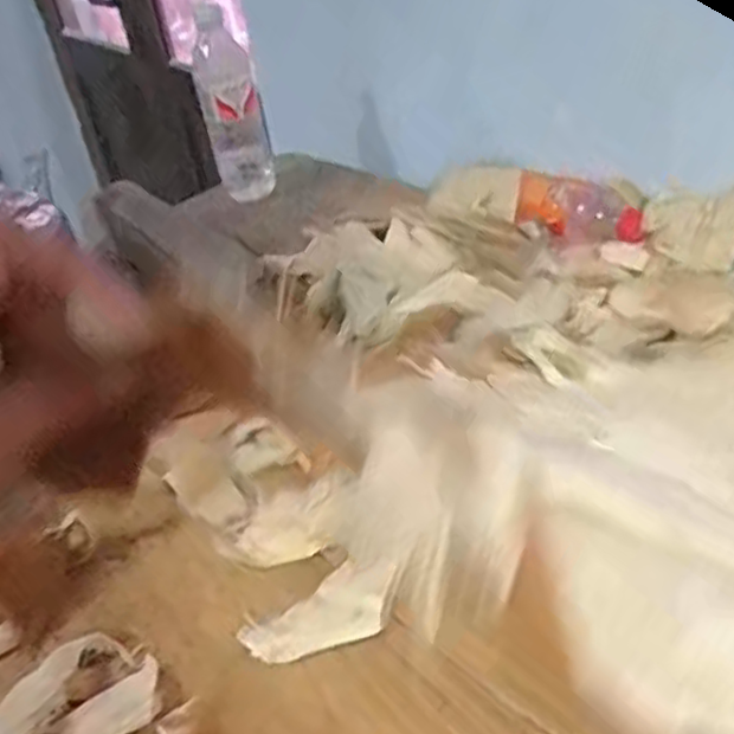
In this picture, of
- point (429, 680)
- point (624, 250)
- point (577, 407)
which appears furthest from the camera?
point (624, 250)

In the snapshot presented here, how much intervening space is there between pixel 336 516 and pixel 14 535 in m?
0.225

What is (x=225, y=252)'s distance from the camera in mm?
779

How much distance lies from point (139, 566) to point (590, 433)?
37.5 centimetres

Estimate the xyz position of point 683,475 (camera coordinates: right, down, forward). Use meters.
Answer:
(0.121, 0.041, 0.322)

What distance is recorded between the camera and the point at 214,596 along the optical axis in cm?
55.7

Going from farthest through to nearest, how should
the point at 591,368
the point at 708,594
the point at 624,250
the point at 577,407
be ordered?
the point at 624,250 → the point at 591,368 → the point at 577,407 → the point at 708,594

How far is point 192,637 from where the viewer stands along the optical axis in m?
0.536

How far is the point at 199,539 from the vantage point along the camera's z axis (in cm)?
59.9

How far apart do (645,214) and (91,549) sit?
1.843ft

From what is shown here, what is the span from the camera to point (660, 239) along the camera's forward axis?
30.56 inches

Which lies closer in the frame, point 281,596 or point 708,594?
point 708,594

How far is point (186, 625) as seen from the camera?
0.543 m

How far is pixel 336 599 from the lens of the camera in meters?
0.540

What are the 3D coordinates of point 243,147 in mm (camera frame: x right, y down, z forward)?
(-156, -278, 1061)

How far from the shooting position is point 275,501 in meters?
0.608

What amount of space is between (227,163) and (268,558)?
0.628m

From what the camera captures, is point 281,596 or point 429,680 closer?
point 429,680

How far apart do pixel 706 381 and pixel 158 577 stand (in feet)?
1.247

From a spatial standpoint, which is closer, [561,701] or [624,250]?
[561,701]

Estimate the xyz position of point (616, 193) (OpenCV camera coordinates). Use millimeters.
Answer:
(242, -169, 818)

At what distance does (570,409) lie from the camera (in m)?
0.377

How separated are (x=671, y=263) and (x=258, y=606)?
1.597 feet
